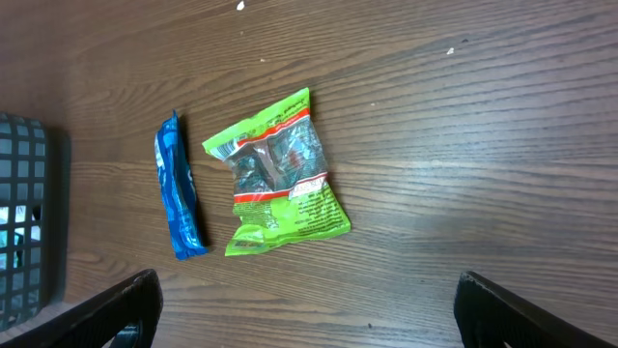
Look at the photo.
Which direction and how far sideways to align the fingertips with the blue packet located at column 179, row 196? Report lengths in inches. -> About 6.5 inches left, I think.
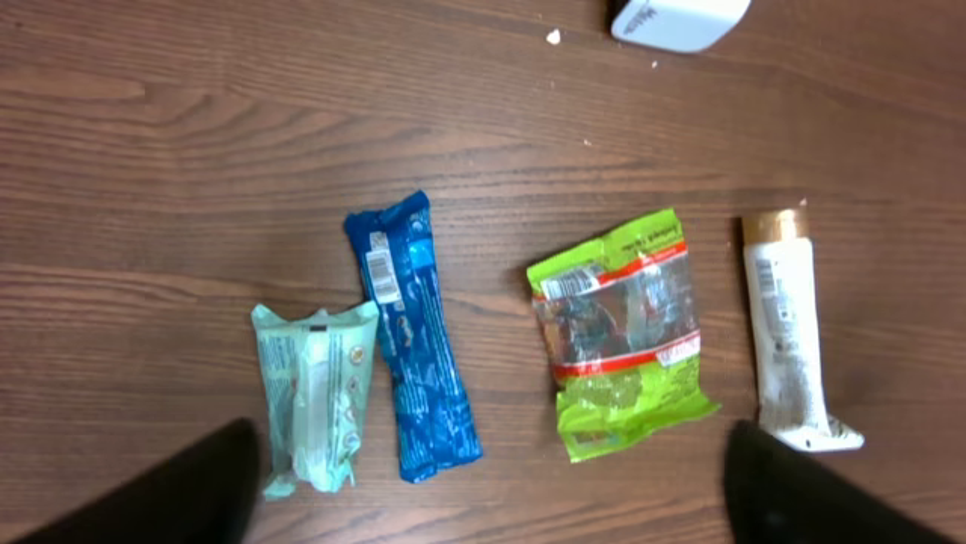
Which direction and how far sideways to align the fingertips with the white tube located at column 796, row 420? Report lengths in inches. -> About 10.0 inches right, I think.
